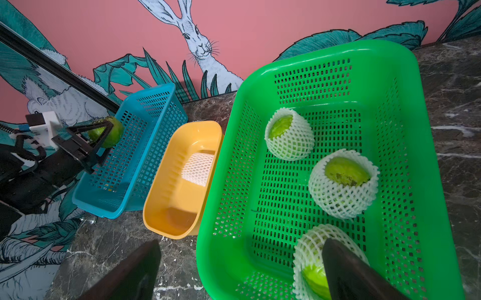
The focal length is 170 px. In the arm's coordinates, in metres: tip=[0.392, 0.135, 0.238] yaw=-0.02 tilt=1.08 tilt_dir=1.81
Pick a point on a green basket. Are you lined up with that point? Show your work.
Green basket: pixel (416, 161)
Going straight down, the gripper lands at: (299, 261)
Gap right in the picture: about 0.147 m
Gap up in the picture: about 0.082 m
Picture right, in the arm's axes = (cos(yaw), sin(yaw)) = (cos(-0.02), sin(-0.02)) = (1.000, -0.020)
Picture up, in the arm's axes = (-sin(yaw), cos(yaw)) = (0.020, 1.000)
Move = gap right * picture right + gap up * picture up = 0.147 * (1.000, -0.020) + 0.082 * (0.020, 1.000) = (0.149, 0.079) m
Goal = tip + move = (0.392, 0.135) + (0.149, 0.079) = (0.541, 0.214) m
Distance to move = sqrt(0.149^2 + 0.079^2) = 0.169 m
Lined up (within 0.02 m)? 0.169 >= 0.02, so no
